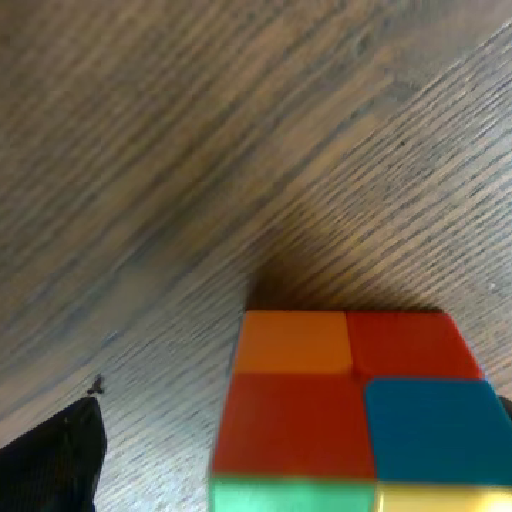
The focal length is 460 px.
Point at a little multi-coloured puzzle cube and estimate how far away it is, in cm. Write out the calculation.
Pixel: (366, 427)
Edges: (224, 411), (504, 411)
Size in the image = 504 − 224 = 280 px
Real size ≈ 4.7 cm
Distance from the camera = focal length × real size ÷ size in the image = 460 × 4.7 ÷ 280 = 7.7 cm
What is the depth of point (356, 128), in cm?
9.6
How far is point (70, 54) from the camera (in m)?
0.094
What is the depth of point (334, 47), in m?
0.090
